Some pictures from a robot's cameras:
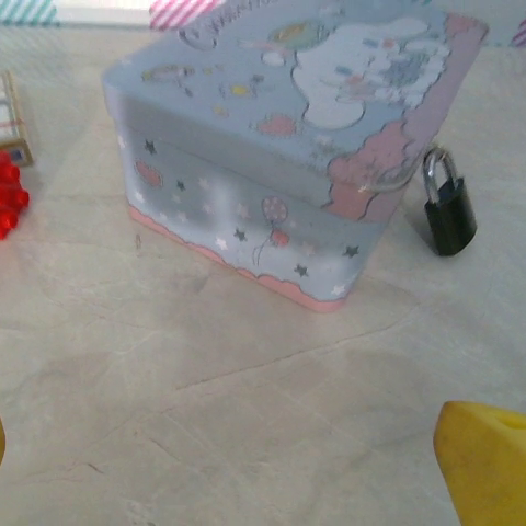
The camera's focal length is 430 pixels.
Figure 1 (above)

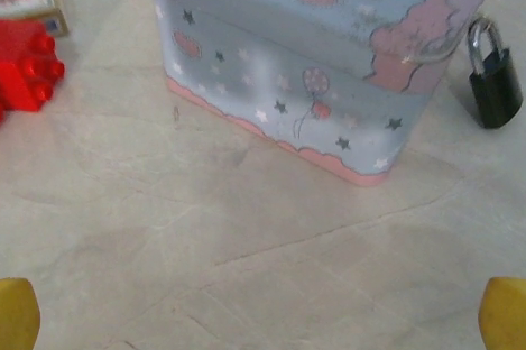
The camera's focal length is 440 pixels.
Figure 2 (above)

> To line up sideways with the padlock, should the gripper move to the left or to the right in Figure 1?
right
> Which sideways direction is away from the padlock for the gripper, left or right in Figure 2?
left
